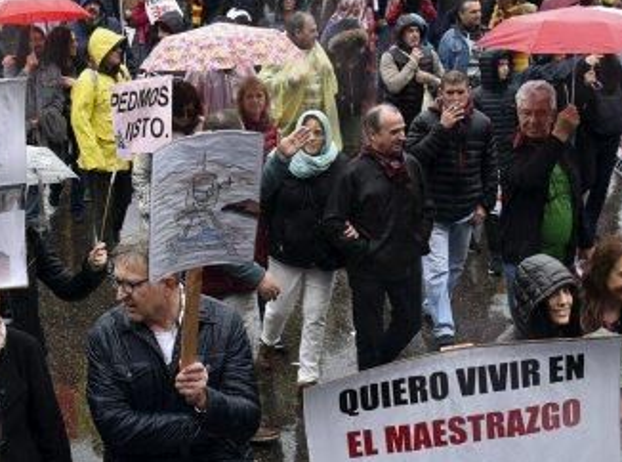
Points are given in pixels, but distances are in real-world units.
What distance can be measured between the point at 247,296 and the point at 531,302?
1955mm

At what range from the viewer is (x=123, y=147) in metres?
6.26

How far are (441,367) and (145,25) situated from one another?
1144 cm

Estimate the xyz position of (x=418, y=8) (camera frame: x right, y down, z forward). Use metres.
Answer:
(1.16, -2.40, 13.94)

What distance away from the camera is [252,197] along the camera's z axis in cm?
394

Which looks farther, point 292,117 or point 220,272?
point 292,117

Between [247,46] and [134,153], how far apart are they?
299 centimetres

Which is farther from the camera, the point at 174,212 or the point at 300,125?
the point at 300,125

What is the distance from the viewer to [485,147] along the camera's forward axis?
25.1ft

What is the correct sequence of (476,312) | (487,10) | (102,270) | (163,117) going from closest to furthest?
(102,270) → (163,117) → (476,312) → (487,10)

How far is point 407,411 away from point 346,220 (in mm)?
3700

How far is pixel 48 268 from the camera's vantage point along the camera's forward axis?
17.4 feet

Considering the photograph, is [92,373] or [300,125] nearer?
[92,373]

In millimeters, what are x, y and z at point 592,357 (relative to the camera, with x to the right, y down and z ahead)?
(583, 263, 2689)

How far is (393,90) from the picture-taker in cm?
1036

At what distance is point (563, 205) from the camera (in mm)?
7493

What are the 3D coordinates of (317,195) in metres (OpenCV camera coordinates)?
(0.03, -0.18, 6.56)

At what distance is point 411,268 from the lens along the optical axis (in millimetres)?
6485

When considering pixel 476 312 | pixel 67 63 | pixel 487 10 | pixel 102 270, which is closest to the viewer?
pixel 102 270

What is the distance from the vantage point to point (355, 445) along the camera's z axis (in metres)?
2.70

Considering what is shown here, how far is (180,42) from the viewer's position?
29.6ft

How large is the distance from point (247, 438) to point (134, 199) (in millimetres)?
3146

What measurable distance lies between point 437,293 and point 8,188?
448 centimetres
